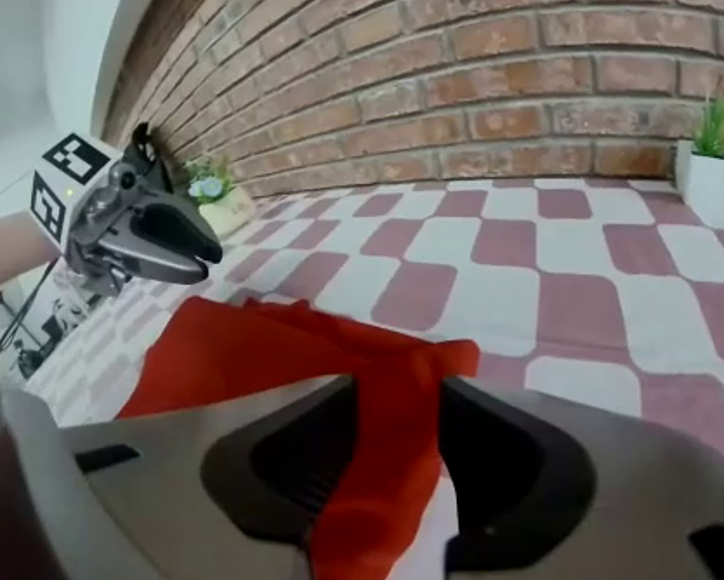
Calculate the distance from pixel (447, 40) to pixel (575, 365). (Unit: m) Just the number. 0.41
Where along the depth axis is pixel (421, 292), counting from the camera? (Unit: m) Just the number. 0.23
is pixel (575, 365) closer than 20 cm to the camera yes
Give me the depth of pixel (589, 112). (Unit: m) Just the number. 0.21
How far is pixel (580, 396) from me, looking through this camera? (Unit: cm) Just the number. 12
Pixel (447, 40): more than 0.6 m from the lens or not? no
